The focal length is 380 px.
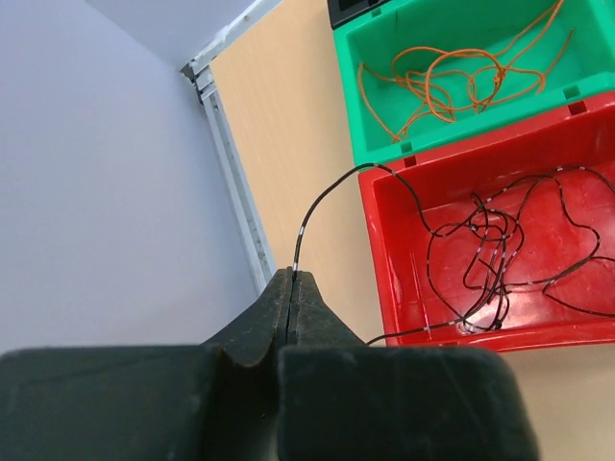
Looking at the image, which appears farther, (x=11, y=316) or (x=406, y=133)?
(x=406, y=133)

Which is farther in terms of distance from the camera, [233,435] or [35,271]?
[35,271]

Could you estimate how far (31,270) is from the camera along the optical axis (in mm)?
213

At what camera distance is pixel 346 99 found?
0.263 m

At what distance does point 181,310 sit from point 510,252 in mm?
248

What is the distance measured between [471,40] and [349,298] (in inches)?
8.85

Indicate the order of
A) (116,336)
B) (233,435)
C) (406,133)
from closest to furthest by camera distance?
(233,435)
(116,336)
(406,133)

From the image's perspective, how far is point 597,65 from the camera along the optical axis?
0.239 m

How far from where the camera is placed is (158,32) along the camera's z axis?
0.457m

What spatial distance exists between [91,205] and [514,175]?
0.295 metres

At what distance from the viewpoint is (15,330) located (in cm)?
19.2

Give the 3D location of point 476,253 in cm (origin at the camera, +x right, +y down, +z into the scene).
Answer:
(11.9, 1.2, 27.0)

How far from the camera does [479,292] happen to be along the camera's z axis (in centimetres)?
26.4

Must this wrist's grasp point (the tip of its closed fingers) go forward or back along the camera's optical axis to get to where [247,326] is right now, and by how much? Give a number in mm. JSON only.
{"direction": "back", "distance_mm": 61}

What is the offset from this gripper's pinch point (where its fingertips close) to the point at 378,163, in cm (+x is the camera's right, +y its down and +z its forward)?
(4.9, -6.2, 9.0)

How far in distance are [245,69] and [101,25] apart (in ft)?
0.521

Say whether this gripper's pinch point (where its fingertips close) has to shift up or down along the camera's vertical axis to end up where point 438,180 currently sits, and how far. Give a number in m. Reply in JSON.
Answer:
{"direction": "up", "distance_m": 0.052}

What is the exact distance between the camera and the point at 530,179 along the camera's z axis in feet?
0.832

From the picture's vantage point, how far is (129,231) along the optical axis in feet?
0.949

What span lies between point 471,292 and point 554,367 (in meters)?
0.067

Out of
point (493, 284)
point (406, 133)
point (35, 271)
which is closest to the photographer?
point (35, 271)

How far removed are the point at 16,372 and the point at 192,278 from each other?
0.301 meters

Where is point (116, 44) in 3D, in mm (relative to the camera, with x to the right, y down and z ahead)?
(-213, -211, 410)

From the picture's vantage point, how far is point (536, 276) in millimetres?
251

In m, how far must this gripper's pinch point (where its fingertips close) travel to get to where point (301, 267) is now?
0.194

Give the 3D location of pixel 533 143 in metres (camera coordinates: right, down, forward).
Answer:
(0.127, -0.053, 0.212)
